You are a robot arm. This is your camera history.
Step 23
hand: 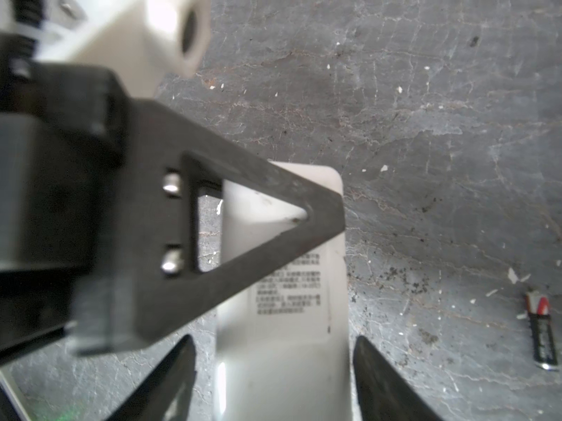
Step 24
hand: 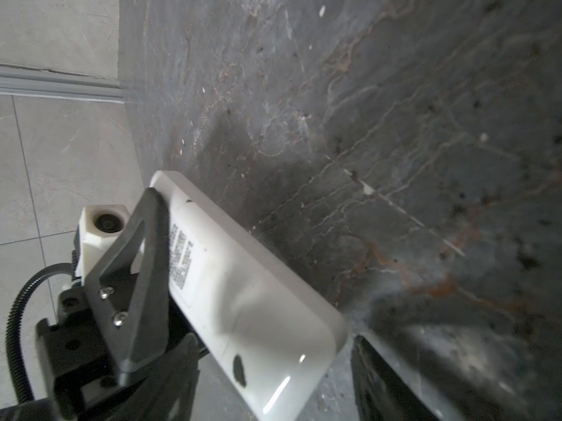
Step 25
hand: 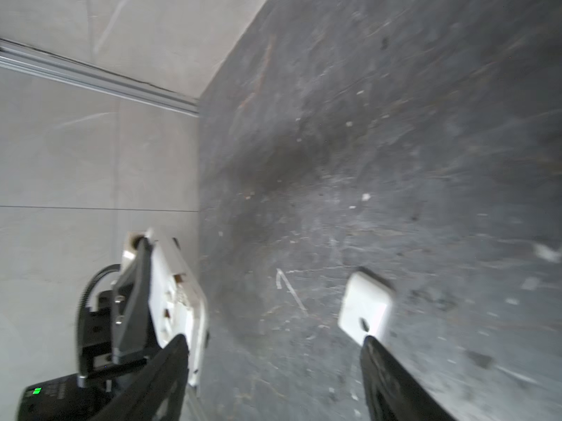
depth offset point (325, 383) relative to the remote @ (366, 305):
4.9cm.
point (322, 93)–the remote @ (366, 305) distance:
20.5cm.
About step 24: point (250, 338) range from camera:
9.4cm.
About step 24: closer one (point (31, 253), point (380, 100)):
Point (380, 100).
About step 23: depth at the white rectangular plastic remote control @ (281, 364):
8.6cm.
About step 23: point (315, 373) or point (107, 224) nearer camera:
Point (107, 224).
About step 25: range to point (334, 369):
23.8cm.
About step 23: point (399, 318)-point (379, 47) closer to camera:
Point (399, 318).
